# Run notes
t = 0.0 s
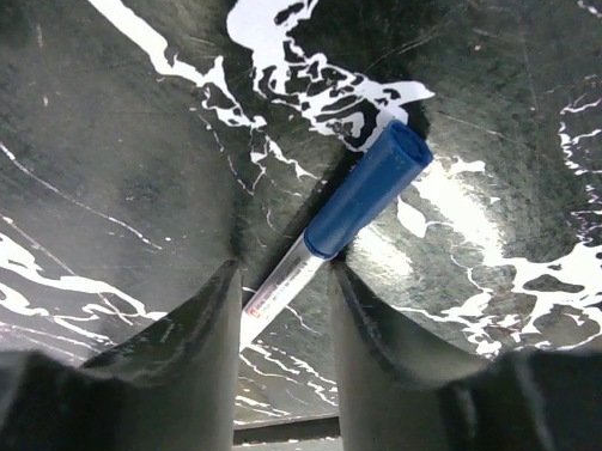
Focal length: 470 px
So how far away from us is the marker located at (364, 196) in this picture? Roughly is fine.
106mm
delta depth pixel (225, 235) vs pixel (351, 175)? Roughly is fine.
34mm
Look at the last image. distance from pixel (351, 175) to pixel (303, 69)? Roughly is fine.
27mm
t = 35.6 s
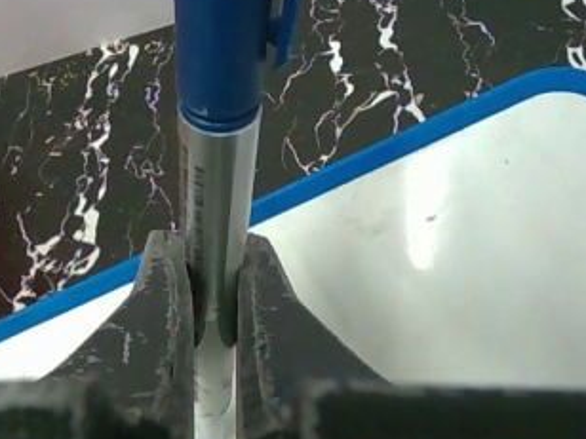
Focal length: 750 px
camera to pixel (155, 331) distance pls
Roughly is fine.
96mm
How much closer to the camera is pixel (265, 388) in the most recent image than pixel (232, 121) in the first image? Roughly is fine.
24mm
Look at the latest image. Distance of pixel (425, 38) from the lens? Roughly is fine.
446mm
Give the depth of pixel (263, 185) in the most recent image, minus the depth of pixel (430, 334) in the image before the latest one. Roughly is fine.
337mm
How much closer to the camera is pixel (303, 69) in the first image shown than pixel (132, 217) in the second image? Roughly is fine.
361mm
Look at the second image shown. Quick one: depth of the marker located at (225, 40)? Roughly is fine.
77mm
